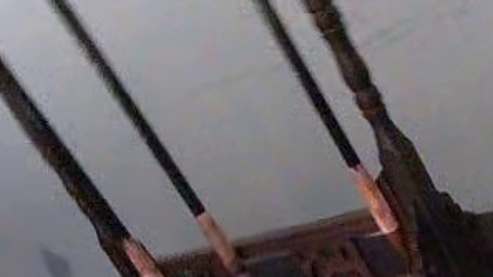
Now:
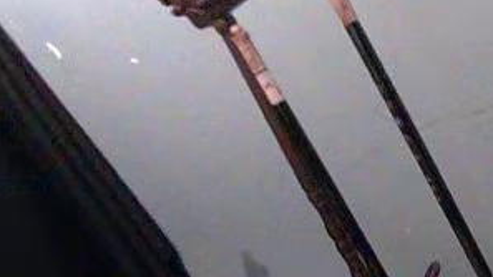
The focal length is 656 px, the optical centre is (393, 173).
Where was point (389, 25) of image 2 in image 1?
out of view
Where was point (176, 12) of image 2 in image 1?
out of view
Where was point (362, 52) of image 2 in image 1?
out of view
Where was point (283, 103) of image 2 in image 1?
out of view
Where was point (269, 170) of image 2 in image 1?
hidden
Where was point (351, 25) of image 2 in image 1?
out of view
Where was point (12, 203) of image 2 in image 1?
out of view
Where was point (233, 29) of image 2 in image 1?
out of view
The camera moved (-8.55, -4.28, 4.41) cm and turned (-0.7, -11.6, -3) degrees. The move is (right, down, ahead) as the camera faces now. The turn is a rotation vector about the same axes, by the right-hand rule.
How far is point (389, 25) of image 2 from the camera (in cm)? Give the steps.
In image 1: out of view, so can't triangulate
Depth by eye ≈ 53.8 cm
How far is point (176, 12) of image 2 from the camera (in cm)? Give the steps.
In image 1: out of view, so can't triangulate
Depth by eye ≈ 41.5 cm
